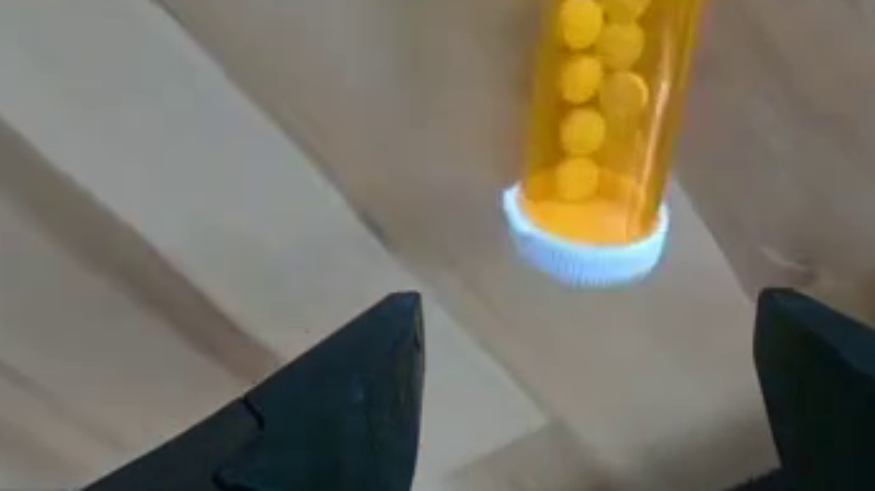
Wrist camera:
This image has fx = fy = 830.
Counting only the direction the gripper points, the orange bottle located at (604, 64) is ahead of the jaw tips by 0.03 m.
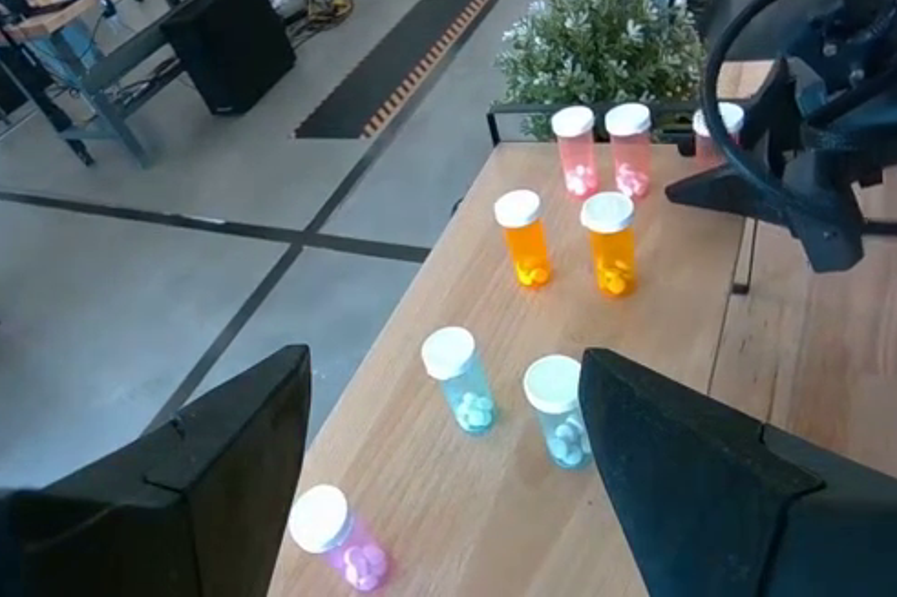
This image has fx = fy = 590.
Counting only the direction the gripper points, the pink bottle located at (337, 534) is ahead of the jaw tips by 0.09 m.
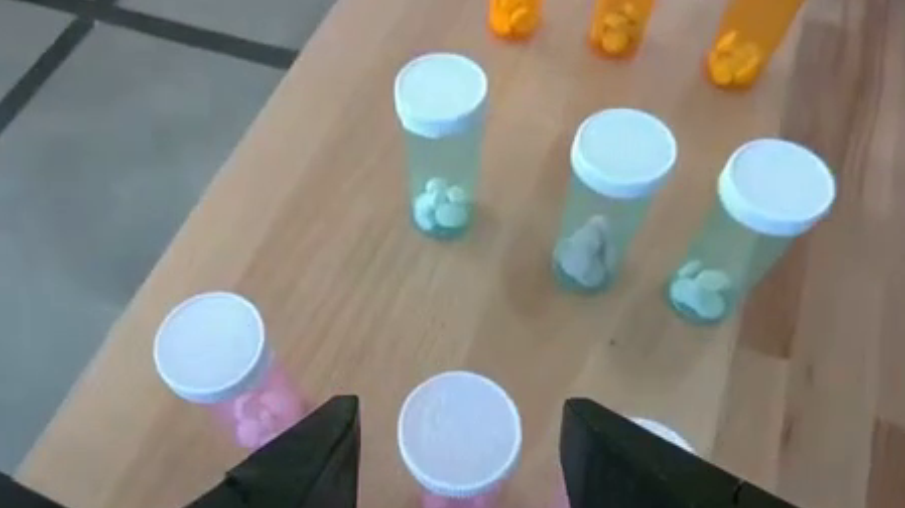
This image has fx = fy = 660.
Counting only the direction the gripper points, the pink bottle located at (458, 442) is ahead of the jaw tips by 0.02 m.
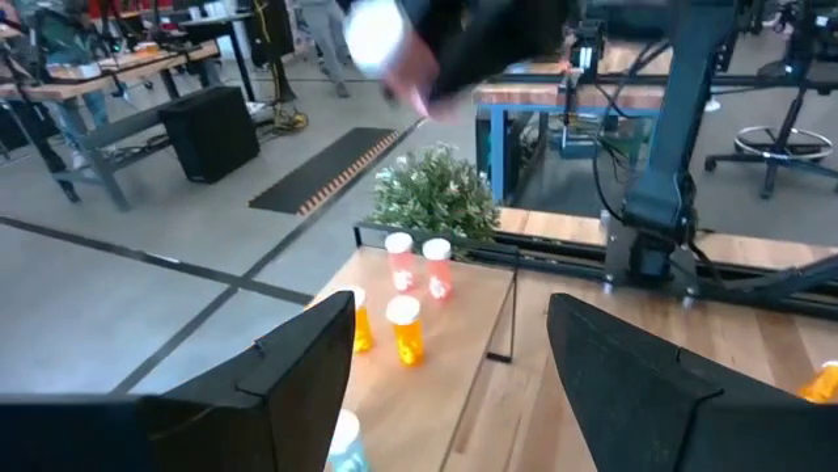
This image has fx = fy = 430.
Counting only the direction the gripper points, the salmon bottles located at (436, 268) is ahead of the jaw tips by 0.30 m.
